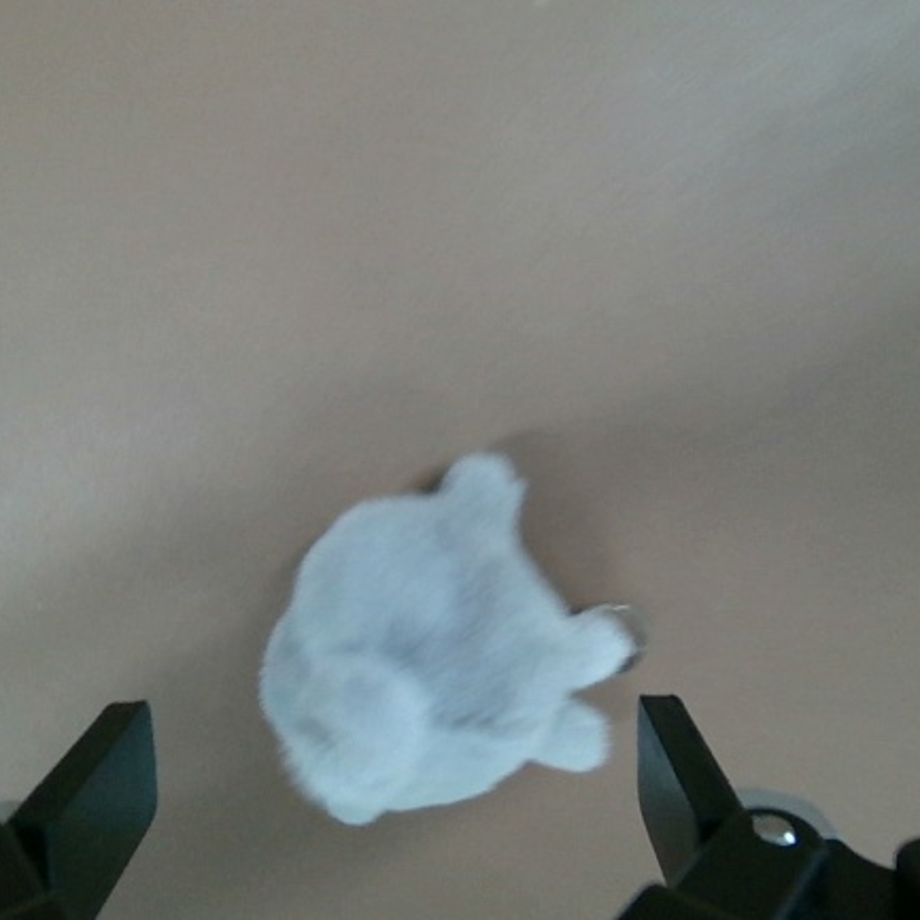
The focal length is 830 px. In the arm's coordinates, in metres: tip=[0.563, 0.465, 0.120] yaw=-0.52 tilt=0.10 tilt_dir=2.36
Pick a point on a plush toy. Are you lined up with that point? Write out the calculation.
Plush toy: at (426, 666)
Where the gripper would land: (443, 577)
Error right in the picture ≈ -0.006 m
Error up in the picture ≈ -0.026 m
Picture right, in the arm's axes = (cos(yaw), sin(yaw)) = (cos(-0.52), sin(-0.52)) = (0.868, -0.497)
Picture up, in the arm's axes = (-sin(yaw), cos(yaw)) = (0.497, 0.868)
Move = error right * picture right + error up * picture up = -0.006 * (0.868, -0.497) + (-0.026) * (0.497, 0.868) = (-0.018, -0.020) m
New position = tip + move = (0.563, 0.465) + (-0.018, -0.020) = (0.545, 0.445) m
Length of the move = sqrt((-0.018)^2 + (-0.020)^2) = 0.027 m
Lined up (within 0.02 m)? 0.027 >= 0.02, so no
